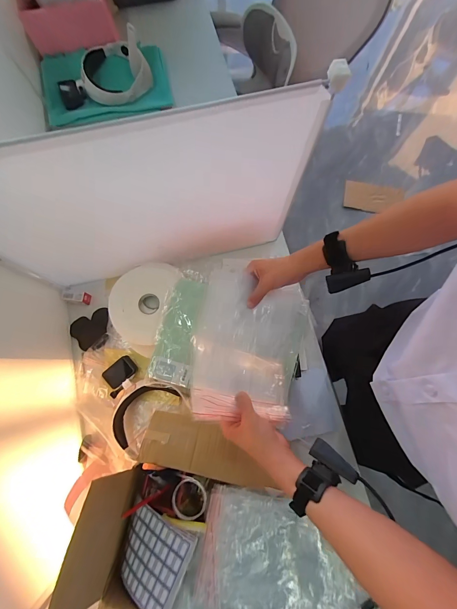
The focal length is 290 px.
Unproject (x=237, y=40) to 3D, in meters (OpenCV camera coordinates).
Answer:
(0.036, -1.058, 1.147)

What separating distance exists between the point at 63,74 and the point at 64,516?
3.841 ft

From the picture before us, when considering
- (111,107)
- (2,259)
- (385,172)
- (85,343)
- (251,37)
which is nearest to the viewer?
(2,259)

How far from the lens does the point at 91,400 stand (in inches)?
26.08

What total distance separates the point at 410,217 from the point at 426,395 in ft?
0.828

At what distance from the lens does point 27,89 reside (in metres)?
0.783

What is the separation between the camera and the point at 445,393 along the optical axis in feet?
1.028

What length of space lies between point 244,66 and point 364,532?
208.4cm

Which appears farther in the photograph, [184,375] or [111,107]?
[111,107]

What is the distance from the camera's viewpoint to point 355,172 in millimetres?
1671

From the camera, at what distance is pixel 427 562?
11.74 inches

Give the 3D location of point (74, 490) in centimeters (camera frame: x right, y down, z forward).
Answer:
(-31.1, 37.5, 57.8)

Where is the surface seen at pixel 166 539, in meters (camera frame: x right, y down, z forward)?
(-0.105, 0.399, 0.486)

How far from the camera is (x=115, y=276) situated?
2.418ft

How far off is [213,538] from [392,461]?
18.77 inches

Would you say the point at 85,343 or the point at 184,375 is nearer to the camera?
the point at 184,375

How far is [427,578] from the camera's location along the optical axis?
11.28 inches

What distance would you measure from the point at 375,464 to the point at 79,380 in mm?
745

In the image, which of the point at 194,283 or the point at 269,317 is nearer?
the point at 269,317

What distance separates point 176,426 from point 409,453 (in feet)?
1.302

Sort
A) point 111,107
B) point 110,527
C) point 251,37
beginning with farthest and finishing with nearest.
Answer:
point 251,37
point 111,107
point 110,527

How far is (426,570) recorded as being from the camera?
29.2cm

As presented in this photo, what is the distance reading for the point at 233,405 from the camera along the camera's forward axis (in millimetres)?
474
